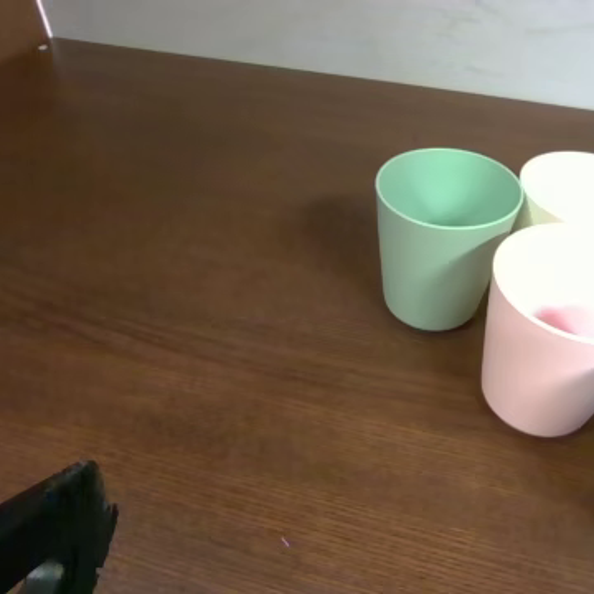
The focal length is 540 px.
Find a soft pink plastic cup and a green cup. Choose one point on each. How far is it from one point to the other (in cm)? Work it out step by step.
Soft pink plastic cup: at (584, 304), depth ≈ 27.0 cm
Green cup: at (447, 190), depth ≈ 31.1 cm
Offset in the image plane ≈ 9.1 cm
Depth offset = 31.1 − 27.0 = 4.1 cm
Straight-line distance = √(offset in the image plane² + depth offset²) = √(9.1² + 4.1²) = 10.0 cm
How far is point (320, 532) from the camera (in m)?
0.229
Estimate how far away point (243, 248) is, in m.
0.366
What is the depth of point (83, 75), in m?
0.565
